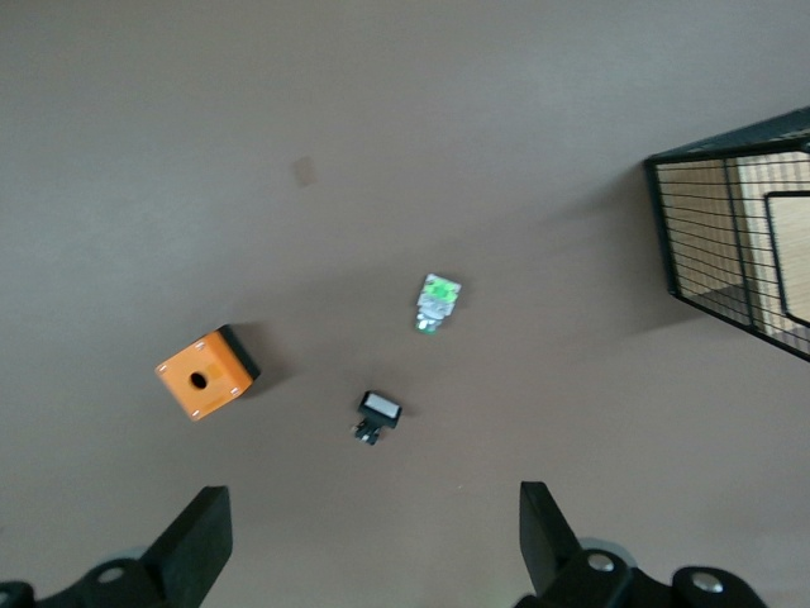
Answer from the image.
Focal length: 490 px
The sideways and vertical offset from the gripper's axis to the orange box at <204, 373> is 22.0 cm left and 4.3 cm down.
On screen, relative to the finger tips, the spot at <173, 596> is lower.
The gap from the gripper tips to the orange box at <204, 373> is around 44.3 cm.
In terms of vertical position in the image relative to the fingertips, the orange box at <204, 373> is further up.
